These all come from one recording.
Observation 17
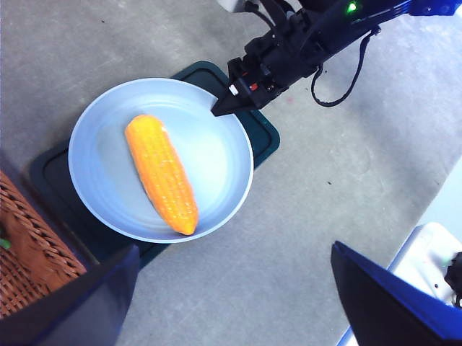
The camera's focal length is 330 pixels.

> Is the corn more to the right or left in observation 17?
left
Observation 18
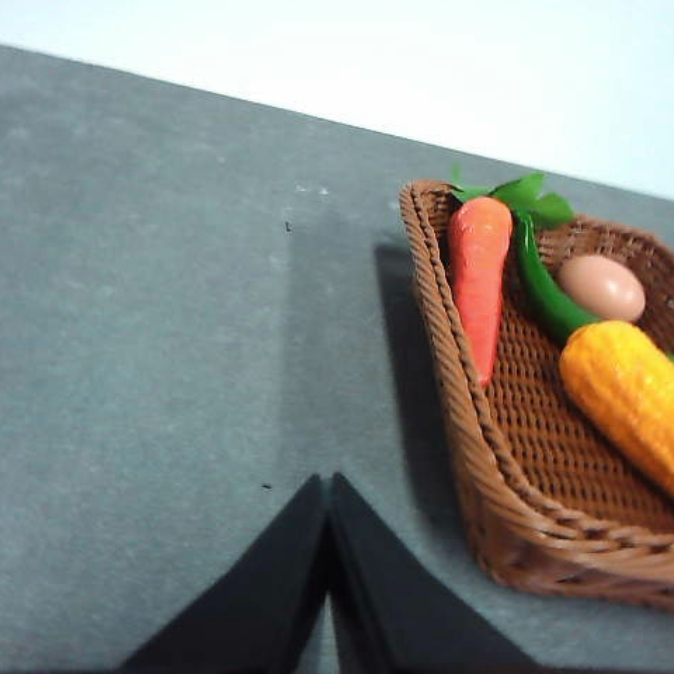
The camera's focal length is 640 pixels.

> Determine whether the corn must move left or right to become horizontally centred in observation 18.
left
